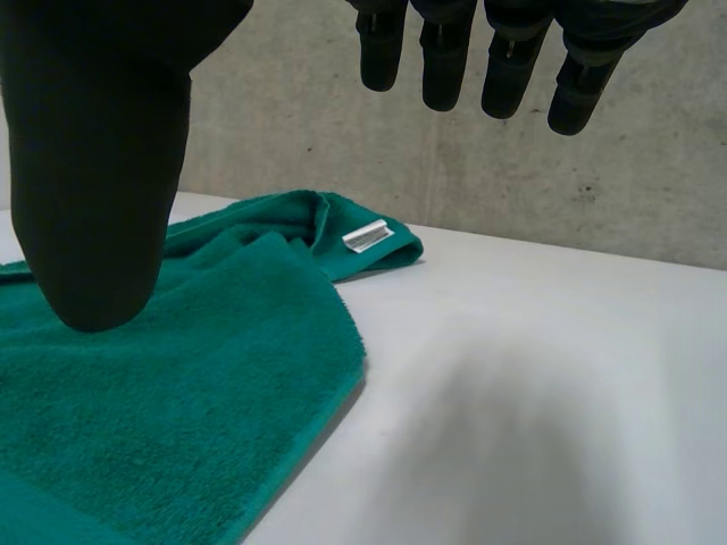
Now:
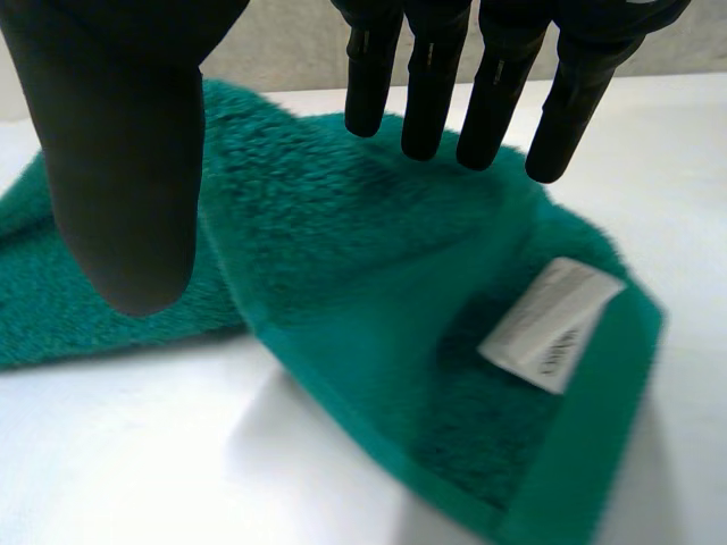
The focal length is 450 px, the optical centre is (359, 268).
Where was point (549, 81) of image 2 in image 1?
[658, 262]
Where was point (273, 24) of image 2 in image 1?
[368, 154]
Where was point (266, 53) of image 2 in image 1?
[355, 179]
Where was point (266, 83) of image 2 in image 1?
hidden
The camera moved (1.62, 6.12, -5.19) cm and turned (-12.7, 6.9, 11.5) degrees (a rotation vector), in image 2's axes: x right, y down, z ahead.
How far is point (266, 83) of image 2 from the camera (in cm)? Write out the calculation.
Match in image 1: hidden, so can't triangulate
Depth ≈ 73.2 cm
